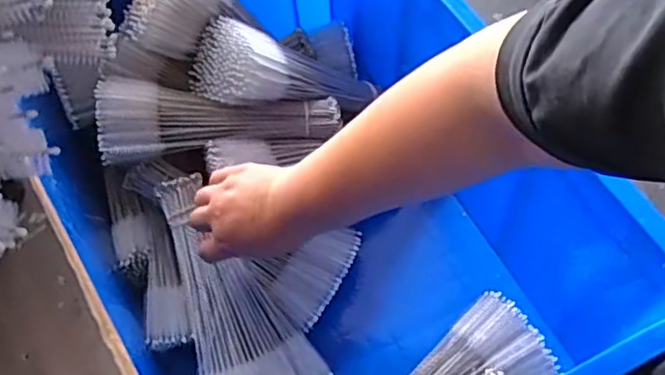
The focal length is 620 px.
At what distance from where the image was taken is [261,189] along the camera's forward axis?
19.95 inches

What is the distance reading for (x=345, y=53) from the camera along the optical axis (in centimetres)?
77.5

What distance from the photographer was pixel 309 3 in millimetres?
815

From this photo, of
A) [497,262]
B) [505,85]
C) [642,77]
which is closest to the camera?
[642,77]

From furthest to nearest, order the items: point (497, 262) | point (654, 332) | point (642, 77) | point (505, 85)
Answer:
point (497, 262) → point (654, 332) → point (505, 85) → point (642, 77)

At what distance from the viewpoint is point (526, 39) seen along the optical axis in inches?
12.01

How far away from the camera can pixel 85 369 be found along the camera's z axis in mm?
279

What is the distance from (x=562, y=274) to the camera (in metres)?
0.642

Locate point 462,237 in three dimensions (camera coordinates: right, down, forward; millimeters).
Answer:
(146, 56, 696)

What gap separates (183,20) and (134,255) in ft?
0.813

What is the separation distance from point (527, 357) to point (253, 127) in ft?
1.139

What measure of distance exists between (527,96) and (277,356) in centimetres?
39.4

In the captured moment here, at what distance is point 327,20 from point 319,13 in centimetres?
1.7

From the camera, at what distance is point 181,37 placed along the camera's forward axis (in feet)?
2.062

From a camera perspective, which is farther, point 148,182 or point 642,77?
point 148,182

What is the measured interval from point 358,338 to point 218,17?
0.379 meters

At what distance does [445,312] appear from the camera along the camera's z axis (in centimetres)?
68.9

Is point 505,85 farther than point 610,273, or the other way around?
point 610,273

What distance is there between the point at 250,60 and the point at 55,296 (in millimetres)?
345

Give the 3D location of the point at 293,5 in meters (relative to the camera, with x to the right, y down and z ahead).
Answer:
(-0.049, -0.230, 0.783)

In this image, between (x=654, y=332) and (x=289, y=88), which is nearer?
(x=654, y=332)

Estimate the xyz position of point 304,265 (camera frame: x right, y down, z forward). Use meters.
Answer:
(-0.029, 0.081, 0.645)

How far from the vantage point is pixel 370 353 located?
0.691 m
